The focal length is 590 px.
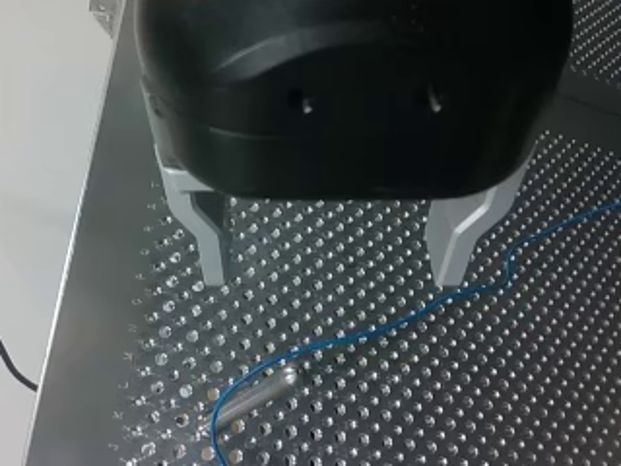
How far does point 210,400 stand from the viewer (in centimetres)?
40.8

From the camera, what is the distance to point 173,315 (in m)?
0.42

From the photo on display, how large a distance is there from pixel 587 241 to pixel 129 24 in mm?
516

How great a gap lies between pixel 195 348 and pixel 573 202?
1.539ft

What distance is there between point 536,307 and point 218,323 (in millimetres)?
321

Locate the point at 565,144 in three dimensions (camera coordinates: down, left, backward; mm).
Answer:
(-104, -300, -714)

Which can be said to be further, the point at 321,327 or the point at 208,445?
the point at 321,327

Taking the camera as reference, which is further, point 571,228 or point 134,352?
point 571,228

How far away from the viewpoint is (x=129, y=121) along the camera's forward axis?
482mm

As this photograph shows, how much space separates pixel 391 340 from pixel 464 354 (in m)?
0.07

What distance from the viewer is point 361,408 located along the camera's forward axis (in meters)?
0.46

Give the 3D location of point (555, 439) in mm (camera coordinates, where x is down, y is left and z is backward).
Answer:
(180, -214, -520)

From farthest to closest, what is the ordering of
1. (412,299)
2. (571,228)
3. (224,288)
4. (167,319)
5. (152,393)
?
(571,228) → (412,299) → (224,288) → (167,319) → (152,393)

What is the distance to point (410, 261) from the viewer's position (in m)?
0.54

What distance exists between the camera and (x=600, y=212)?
0.69 metres

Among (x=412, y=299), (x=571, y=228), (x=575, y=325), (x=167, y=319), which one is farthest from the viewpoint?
(x=571, y=228)

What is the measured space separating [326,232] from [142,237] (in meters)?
0.16

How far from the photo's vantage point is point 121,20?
523 millimetres

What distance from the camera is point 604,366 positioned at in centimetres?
58.4

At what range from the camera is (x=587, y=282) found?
626mm

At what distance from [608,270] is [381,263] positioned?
0.29m

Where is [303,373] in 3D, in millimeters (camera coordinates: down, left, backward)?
(108, 5, -449)
